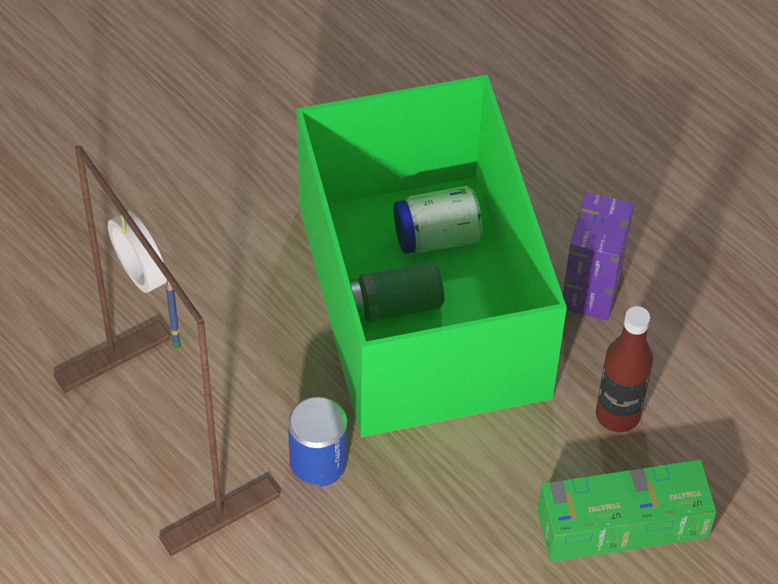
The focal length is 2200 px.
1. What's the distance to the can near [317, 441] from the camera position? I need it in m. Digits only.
2.74
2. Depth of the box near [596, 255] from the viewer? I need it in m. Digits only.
2.87
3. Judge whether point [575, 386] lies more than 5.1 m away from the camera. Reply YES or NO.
NO
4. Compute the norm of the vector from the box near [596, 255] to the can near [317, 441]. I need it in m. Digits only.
0.45
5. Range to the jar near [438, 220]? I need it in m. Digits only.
2.98
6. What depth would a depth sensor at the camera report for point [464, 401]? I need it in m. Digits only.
2.86
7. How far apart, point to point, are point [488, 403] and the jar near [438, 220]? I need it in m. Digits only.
0.27
